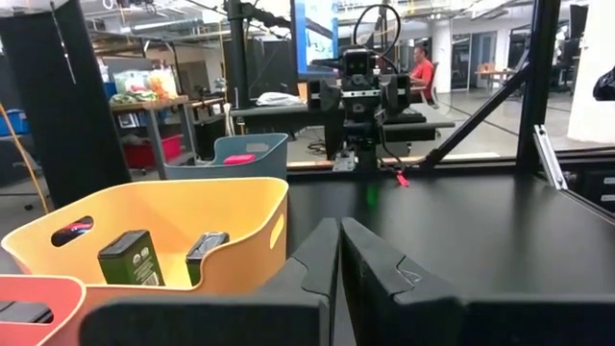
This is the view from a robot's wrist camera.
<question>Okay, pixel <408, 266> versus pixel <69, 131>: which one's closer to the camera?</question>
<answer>Pixel <408, 266>.</answer>
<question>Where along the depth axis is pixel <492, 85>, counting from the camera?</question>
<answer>About 4.69 m.</answer>
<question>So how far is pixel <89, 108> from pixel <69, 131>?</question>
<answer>About 0.35 m.</answer>
